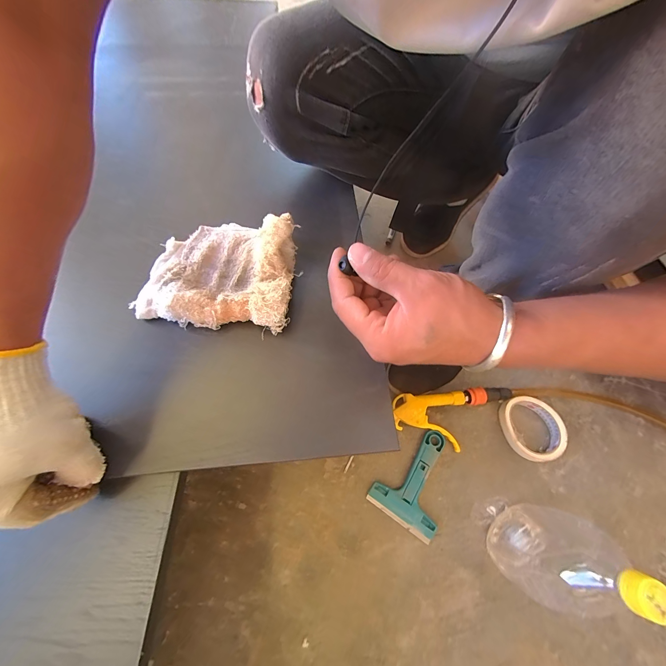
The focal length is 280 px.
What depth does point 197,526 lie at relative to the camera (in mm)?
403

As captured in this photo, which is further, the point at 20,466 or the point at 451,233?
the point at 451,233

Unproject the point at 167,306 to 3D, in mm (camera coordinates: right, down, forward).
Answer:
(-175, -28, 299)

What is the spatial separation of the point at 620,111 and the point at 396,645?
1.770 ft

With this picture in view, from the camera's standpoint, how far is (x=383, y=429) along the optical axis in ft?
0.94

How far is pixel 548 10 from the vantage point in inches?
4.83

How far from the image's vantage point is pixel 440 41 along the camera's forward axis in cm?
15.0

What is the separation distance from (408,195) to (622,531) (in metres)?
0.60

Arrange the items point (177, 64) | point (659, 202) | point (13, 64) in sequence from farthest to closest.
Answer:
point (177, 64) → point (13, 64) → point (659, 202)

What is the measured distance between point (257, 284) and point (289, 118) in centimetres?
18.7

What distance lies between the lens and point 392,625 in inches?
14.11

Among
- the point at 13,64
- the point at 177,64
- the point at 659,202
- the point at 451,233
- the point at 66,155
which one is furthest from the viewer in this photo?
the point at 177,64

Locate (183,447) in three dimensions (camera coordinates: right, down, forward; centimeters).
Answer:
(-14.5, 11.1, 27.4)

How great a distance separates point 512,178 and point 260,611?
0.55 metres

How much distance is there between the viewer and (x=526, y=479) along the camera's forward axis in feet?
1.43

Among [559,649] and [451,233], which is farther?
[451,233]

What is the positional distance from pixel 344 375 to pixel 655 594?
30.8 centimetres

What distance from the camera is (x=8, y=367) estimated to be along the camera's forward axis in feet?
0.61

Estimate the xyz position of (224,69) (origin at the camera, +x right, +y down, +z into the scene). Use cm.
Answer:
(-25.1, -60.9, 65.4)

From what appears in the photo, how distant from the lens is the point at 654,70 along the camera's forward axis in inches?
4.66

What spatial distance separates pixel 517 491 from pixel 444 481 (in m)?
0.11

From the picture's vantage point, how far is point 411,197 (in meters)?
0.49

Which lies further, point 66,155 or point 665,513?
point 665,513
